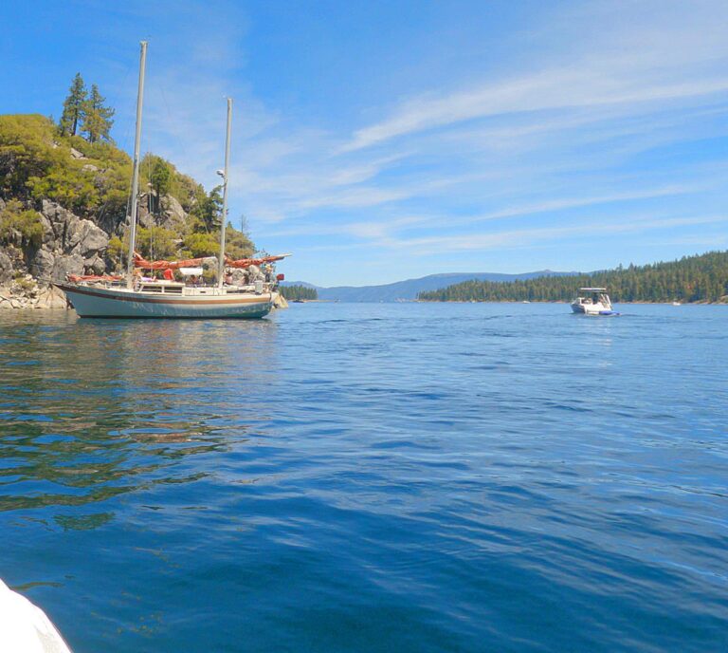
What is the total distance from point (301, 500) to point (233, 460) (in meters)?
1.86

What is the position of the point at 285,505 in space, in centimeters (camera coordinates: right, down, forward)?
(-83, 190, 593)

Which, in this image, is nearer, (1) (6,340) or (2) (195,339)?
(1) (6,340)

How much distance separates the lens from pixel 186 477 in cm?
673

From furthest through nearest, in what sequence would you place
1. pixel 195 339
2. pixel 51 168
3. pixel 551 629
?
pixel 51 168 → pixel 195 339 → pixel 551 629

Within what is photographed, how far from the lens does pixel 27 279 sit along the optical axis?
61.8 m

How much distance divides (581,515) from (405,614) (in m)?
2.80

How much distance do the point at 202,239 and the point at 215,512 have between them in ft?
241

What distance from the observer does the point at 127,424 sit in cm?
943

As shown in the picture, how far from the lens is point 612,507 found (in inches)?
239

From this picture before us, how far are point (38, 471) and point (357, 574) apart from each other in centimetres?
464

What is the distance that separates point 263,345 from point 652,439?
63.5 ft

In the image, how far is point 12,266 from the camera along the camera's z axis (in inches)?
2440

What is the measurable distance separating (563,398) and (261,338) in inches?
787

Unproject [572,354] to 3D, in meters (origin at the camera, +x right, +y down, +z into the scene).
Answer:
(9.48, 1.27, 25.38)

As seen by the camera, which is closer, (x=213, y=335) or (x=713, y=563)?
(x=713, y=563)

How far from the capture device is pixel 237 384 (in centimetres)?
1458

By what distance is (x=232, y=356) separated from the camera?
841 inches

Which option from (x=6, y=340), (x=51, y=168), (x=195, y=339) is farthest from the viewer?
(x=51, y=168)

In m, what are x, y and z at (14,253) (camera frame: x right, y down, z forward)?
(-39.49, -8.20, 62.97)

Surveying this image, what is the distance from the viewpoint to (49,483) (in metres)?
6.35

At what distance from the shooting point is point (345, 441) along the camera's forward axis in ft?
29.2

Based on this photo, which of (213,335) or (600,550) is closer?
(600,550)
